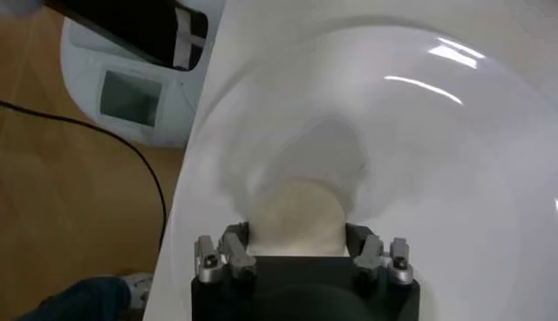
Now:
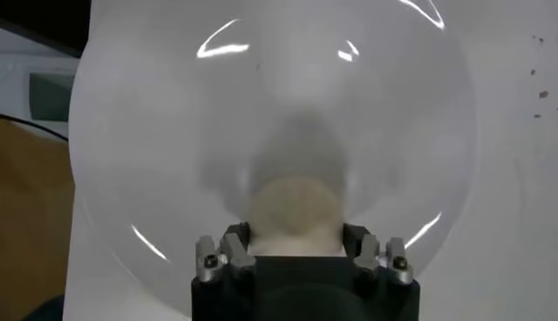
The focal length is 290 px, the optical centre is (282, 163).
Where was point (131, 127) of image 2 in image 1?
[229, 204]
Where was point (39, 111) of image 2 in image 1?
[107, 107]
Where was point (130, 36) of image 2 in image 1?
[246, 116]
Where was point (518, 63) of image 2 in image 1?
out of view
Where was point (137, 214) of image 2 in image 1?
hidden
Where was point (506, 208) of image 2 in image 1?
out of view
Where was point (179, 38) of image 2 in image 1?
[291, 123]
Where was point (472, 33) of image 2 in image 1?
out of view
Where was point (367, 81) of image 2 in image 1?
[476, 199]
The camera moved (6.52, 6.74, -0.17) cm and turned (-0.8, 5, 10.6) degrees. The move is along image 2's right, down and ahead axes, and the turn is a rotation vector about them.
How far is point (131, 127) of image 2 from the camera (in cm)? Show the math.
Match in image 1: (229, 204)
Lens distortion: small
Corrected for the turn = (229, 204) rotated by (0.8, -5, -10.6) degrees = (211, 212)
Shift in y = 212 - 127 = 85 px
Pixels from centre = 212 - 163 = 49 px
Depth = (focal length · move down - pixels from centre · move ahead) / shift = (290 · 6.74 - 49 · (-0.17)) / 85 = (1954.6 - (-8.33)) / 85 = 1962.93 / 85 = 23.1 cm
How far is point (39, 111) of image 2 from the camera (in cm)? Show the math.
Match in image 1: (107, 107)
Lens distortion: small
Corrected for the turn = (107, 107) rotated by (0.8, -5, -10.6) degrees = (62, 137)
Shift in y = 137 - 111 = 26 px
Pixels from centre = 137 - 163 = -26 px
Depth = (focal length · move down - pixels from centre · move ahead) / shift = (290 · 6.74 - (-26) · (-0.17)) / 26 = (1954.6 - 4.42) / 26 = 1950.18 / 26 = 75.0 cm
